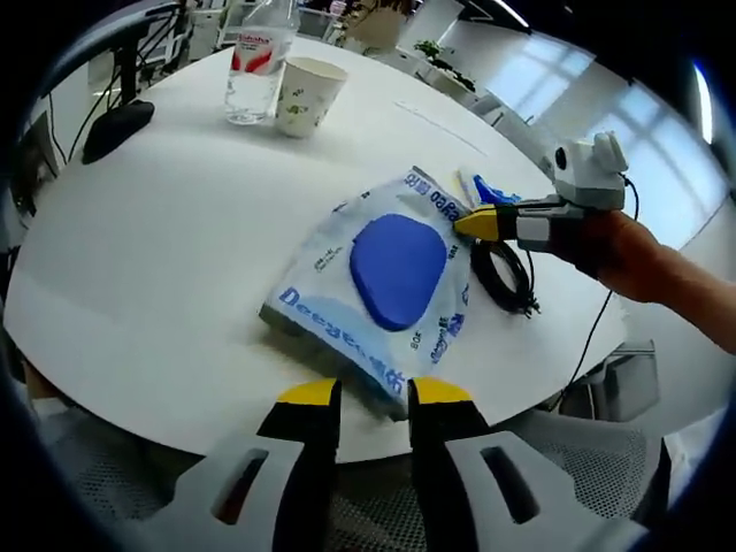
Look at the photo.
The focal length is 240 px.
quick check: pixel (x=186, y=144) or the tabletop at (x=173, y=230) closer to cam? tabletop at (x=173, y=230)
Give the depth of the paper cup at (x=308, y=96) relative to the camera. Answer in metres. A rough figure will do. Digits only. 0.18
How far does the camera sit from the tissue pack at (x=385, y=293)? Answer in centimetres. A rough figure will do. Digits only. 16
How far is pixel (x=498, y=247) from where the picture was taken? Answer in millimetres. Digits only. 290
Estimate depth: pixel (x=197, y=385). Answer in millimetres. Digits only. 92
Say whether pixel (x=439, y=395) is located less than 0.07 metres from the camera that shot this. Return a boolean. false
